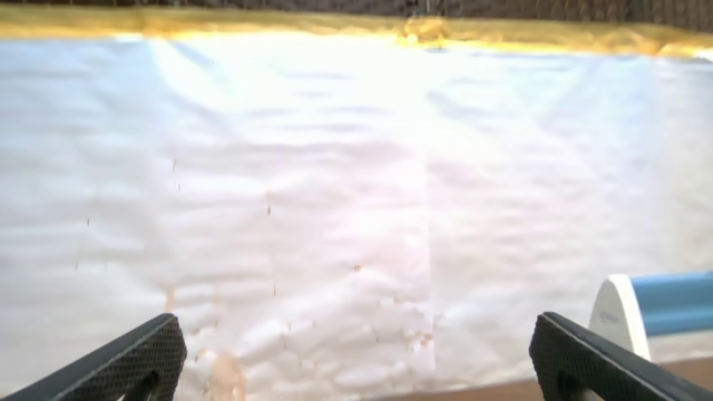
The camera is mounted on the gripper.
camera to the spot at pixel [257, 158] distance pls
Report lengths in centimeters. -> 65.8
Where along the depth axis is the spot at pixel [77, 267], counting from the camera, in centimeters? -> 60.5
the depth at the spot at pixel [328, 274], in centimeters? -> 67.2
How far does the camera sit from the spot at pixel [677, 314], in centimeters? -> 44.2
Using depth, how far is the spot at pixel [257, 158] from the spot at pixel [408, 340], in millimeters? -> 444
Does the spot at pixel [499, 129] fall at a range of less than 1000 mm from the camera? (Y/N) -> Y
